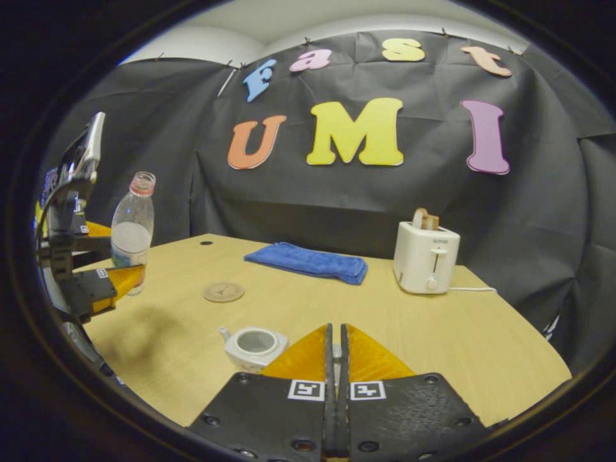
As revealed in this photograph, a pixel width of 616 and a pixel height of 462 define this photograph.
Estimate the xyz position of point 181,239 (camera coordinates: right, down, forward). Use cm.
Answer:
(-75.6, 4.6, 104.6)

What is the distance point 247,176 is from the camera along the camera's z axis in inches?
34.74

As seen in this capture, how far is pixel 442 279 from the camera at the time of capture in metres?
0.374

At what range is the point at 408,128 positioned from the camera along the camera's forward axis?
541 mm

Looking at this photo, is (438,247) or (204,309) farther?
(438,247)

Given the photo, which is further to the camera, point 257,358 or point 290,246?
point 290,246

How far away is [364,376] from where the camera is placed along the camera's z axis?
0.068m

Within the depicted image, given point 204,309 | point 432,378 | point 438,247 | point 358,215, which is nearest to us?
point 432,378

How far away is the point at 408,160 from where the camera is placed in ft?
1.848

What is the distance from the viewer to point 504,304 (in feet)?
0.908

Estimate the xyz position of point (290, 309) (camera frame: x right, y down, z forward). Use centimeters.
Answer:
(-3.6, 16.7, 35.9)

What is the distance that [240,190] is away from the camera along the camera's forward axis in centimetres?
89.6

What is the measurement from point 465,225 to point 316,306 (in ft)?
1.748

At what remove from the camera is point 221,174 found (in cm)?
95.1

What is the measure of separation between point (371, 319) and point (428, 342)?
0.383ft

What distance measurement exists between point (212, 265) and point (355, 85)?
35.87 inches

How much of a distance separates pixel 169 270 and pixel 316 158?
0.665 m

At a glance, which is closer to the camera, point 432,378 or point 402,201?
point 432,378

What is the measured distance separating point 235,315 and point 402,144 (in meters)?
0.702

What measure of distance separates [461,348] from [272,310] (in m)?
0.337

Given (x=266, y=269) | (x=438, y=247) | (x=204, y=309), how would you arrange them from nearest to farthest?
1. (x=204, y=309)
2. (x=438, y=247)
3. (x=266, y=269)

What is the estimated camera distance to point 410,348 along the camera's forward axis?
22.4 centimetres

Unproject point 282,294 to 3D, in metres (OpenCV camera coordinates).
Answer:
(-0.059, 0.155, 0.419)
